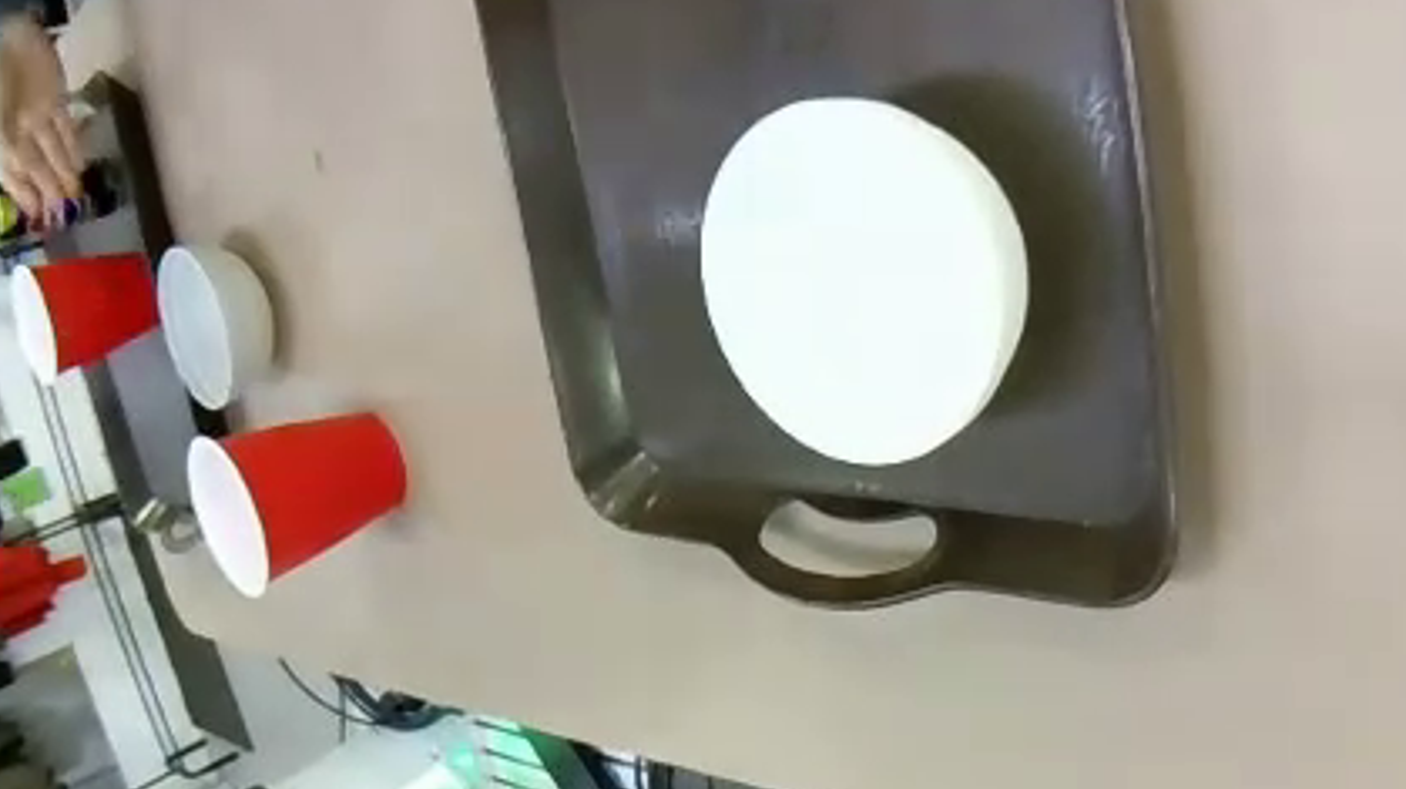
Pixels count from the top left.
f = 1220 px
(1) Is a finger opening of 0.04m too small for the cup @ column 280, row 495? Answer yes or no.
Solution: yes
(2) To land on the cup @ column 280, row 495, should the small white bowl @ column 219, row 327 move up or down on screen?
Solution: down
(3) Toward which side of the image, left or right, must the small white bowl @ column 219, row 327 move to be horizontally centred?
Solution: right
